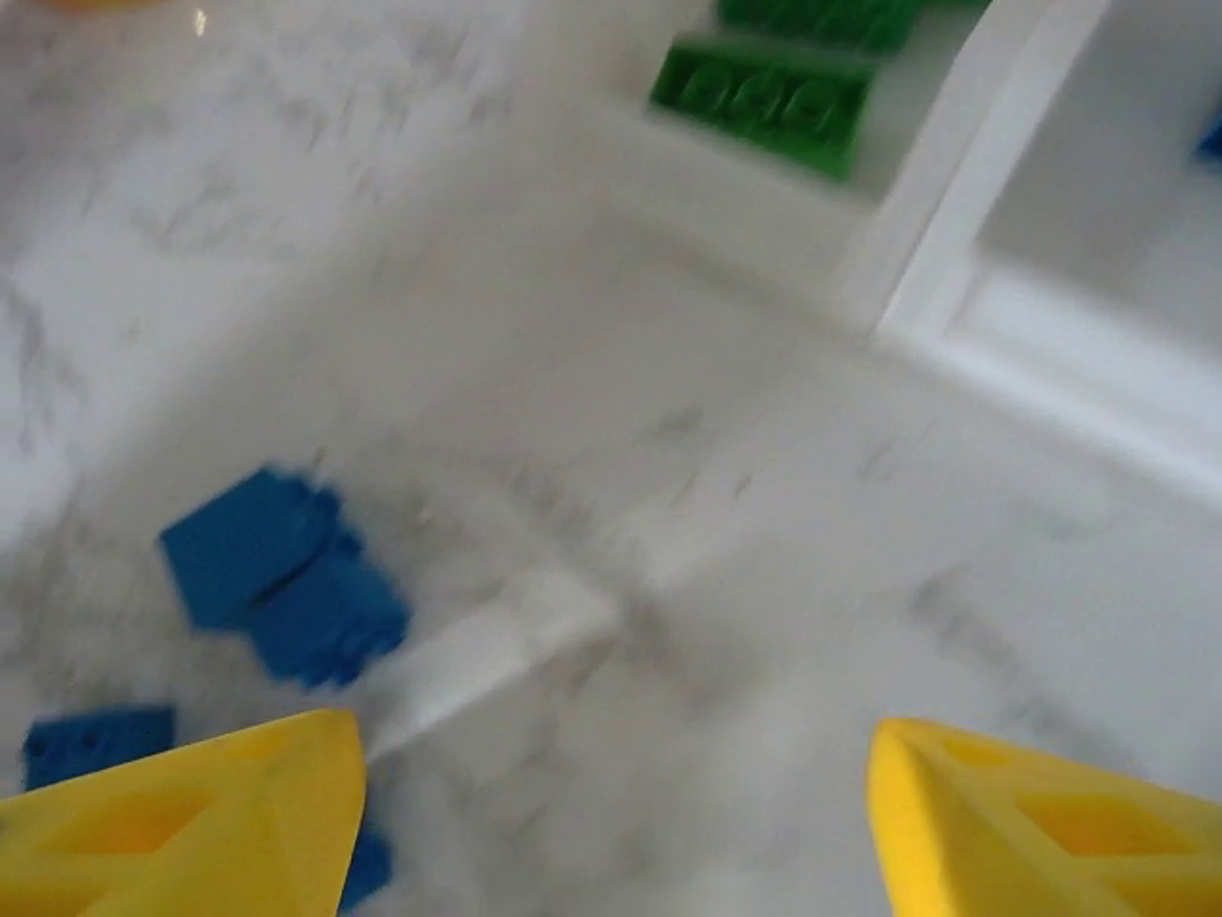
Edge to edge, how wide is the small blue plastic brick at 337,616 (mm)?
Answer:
about 38mm
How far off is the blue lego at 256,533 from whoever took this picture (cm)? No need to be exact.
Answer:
about 20cm
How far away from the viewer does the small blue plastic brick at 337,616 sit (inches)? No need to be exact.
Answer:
about 8in
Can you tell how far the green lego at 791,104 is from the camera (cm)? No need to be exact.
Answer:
about 22cm
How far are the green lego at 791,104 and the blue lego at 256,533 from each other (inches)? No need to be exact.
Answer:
about 8in
